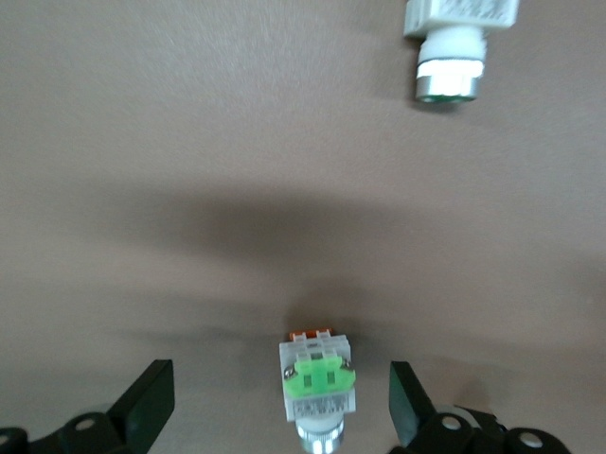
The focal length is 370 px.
[request] How far do the fingertips need to slide left or right to match up with the spot at <321, 381> in millimetres? Roughly is fine.
[reply] right 18 millimetres
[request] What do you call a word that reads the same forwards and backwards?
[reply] It's called a palindrome, and "level" is an example.
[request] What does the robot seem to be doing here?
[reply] It seems to be lining up its open gripper to pick up a small part from the surface.
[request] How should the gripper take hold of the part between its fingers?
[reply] Close the fingers gently on the sides of its body, so the plastic isn't squeezed too hard.
[request] How deep is the spot at <321, 381> relative to the fingertips, in the gripper's pointing direction in millimetres? Roughly is fine.
[reply] 20 millimetres
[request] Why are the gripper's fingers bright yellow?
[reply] They aren't yellow; the gripper's fingers are black.
